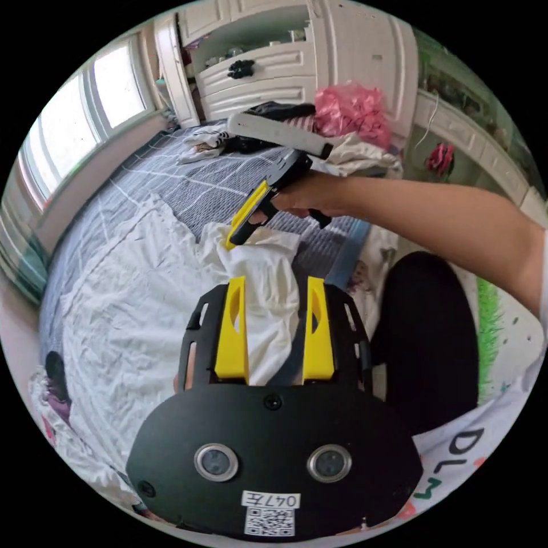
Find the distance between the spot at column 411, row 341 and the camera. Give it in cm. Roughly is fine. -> About 18 centimetres.
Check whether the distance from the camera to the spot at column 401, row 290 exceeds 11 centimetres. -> Yes.
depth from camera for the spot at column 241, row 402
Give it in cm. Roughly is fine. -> About 5 centimetres from the camera.
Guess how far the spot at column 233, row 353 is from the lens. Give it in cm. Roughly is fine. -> Somewhere near 7 centimetres.
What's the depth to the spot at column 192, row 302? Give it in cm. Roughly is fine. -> It's roughly 26 centimetres from the lens.
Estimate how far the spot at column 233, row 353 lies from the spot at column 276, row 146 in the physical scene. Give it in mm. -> I get 759 millimetres.
